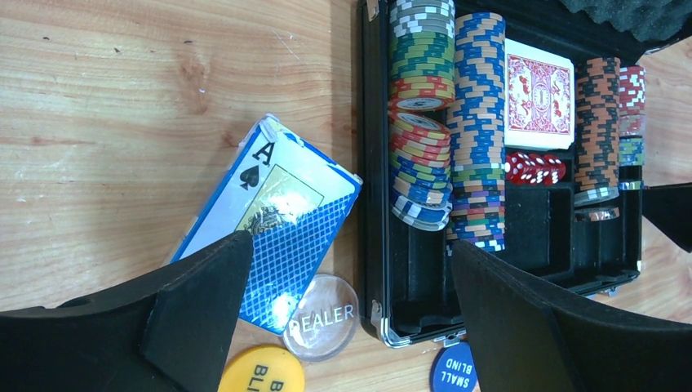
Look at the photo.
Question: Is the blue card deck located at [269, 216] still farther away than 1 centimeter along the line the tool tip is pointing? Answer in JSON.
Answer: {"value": true}

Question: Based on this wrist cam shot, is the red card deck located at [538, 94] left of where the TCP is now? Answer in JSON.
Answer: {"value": false}

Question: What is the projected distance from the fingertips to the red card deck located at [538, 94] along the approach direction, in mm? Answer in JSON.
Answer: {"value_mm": 147}

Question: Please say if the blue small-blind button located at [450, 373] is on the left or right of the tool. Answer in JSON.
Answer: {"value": "right"}

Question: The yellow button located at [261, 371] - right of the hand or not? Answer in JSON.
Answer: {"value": false}

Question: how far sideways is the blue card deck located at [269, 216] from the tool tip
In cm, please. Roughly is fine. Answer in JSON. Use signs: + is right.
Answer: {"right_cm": -4}

